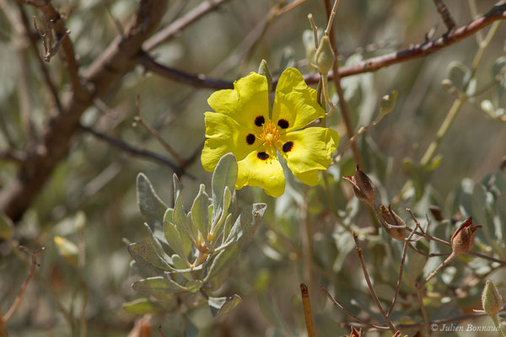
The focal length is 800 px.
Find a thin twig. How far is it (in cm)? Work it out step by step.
Pixel: (131, 148)
Opposite edges: (80, 126), (179, 168)
Apparent span = √((179 − 80)² + (168 − 126)²) = 108 px
True span ≈ 3.1 cm
Distance = focal length × true span / apparent span = 800 × 3.1 / 108 = 23.0 cm
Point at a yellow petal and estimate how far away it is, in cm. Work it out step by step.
Pixel: (294, 102)
Opposite edges: (290, 68), (298, 129)
Apparent span = √((298 − 290)² + (129 − 68)²) = 62 px
True span ≈ 1.4 cm
Distance = focal length × true span / apparent span = 800 × 1.4 / 62 = 18.1 cm
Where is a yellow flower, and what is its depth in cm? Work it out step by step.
Pixel: (268, 132)
Opposite edges: (204, 114), (336, 147)
Apparent span = √((336 − 204)² + (147 − 114)²) = 136 px
True span ≈ 3.1 cm
Distance = focal length × true span / apparent span = 800 × 3.1 / 136 = 18.2 cm
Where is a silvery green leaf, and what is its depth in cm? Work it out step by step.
Pixel: (223, 182)
Opposite edges: (213, 221), (229, 153)
Apparent span = √((229 − 213)² + (221 − 153)²) = 70 px
True span ≈ 1.5 cm
Distance = focal length × true span / apparent span = 800 × 1.5 / 70 = 17.1 cm
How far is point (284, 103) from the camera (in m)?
0.181
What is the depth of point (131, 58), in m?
0.222
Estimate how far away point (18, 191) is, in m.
0.269
